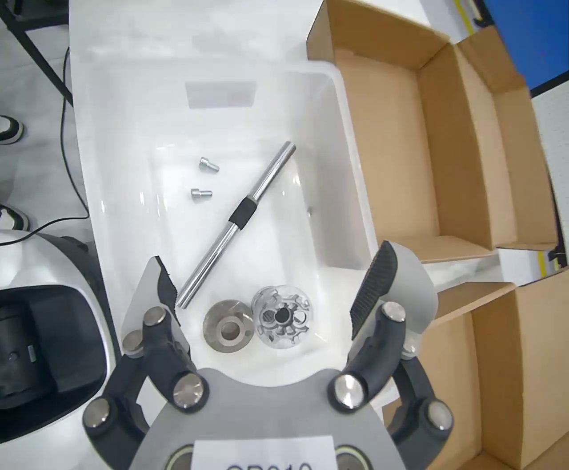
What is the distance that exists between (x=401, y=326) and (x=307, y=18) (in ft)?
1.382

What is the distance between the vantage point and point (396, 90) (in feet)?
1.100

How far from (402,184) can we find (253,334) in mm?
302

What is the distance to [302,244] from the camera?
0.889 ft

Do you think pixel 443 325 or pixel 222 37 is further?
pixel 443 325

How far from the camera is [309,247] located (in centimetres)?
27.2

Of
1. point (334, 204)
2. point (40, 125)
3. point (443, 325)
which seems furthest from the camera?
point (40, 125)

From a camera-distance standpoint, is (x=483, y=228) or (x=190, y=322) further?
(x=483, y=228)

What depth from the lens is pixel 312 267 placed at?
0.272 metres

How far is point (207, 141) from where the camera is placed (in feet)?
0.816

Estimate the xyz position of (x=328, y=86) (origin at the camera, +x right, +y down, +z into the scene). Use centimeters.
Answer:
(5.0, -13.5, 19.3)

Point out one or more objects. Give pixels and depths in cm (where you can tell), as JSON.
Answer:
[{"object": "clear plastic tray", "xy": [350, 179]}, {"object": "toothed hub", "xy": [280, 316], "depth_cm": 19.8}, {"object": "metal rod", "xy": [240, 213], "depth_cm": 24.0}, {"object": "round flange", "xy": [229, 331], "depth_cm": 22.9}]

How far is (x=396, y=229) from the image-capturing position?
0.313 meters

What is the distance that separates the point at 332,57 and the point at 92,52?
270mm

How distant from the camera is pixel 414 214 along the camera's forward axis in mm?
324

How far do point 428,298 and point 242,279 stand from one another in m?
0.198

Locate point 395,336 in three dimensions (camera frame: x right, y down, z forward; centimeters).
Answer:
(3.9, 3.4, 6.8)

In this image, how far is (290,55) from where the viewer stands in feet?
0.943
